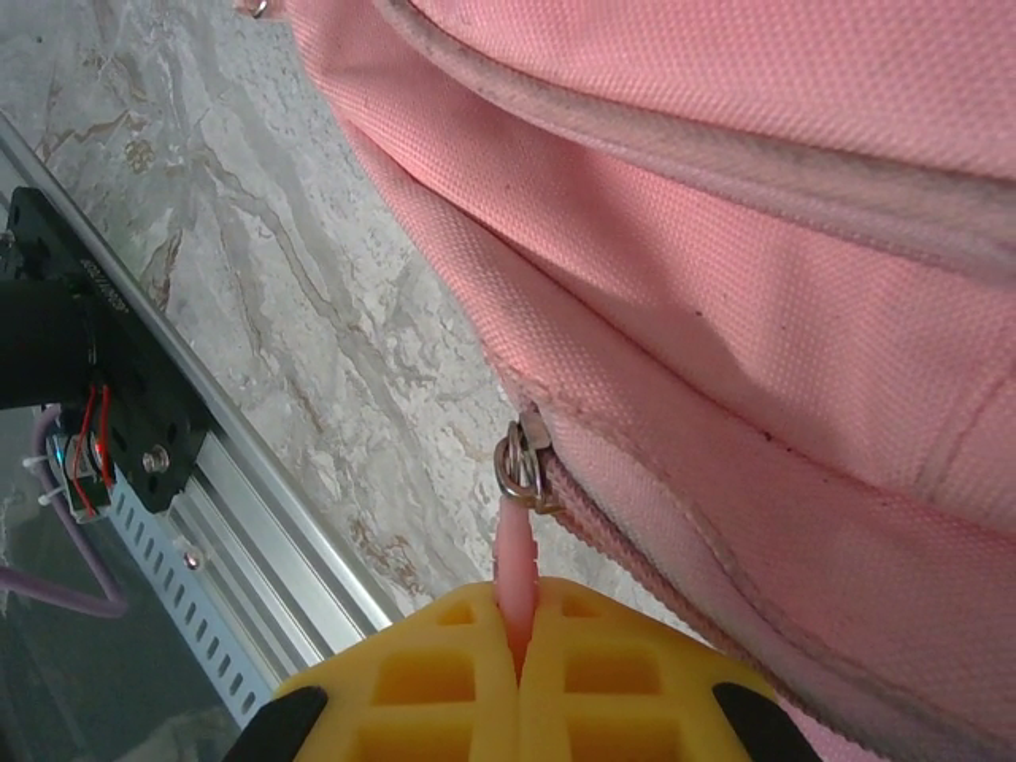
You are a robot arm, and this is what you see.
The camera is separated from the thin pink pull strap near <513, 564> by 0.08m.
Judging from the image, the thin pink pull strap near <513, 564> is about 0.02m long.
